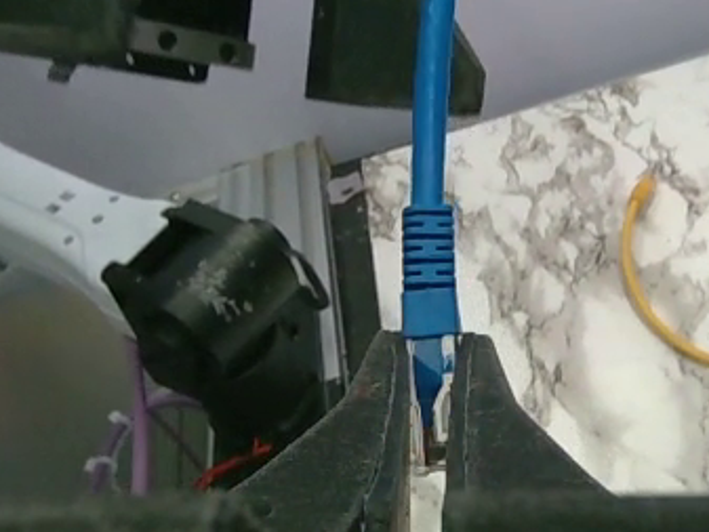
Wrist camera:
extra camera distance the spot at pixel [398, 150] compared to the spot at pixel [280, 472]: 61.1 cm.
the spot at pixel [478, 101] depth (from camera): 21.7 cm.
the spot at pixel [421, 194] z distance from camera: 13.6 cm.
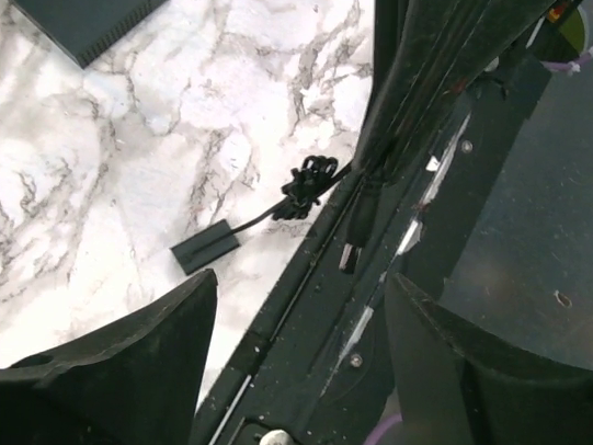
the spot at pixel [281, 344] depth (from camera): 38.0 cm.
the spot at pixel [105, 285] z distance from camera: 35.1 cm.
